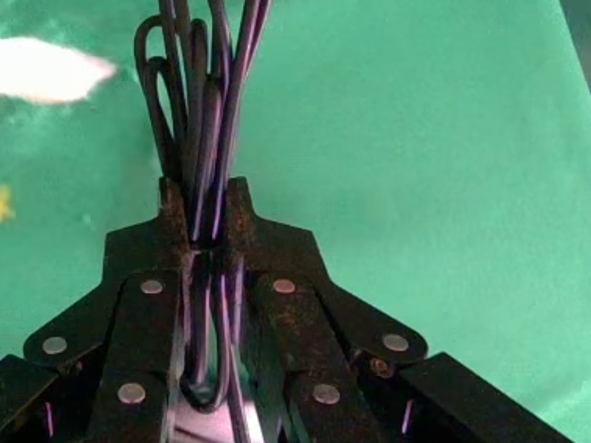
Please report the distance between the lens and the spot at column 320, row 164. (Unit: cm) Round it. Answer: The spot at column 320, row 164 sits about 36 cm away.
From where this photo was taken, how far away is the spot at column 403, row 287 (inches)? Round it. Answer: It's about 15 in away.
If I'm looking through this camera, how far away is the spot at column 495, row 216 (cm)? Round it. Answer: The camera is 41 cm from the spot at column 495, row 216.
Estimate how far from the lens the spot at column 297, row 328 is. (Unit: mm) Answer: That's 105 mm.
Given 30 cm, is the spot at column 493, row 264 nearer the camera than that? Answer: No.
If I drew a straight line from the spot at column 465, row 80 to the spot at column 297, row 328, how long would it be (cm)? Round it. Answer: Around 32 cm, point to point.
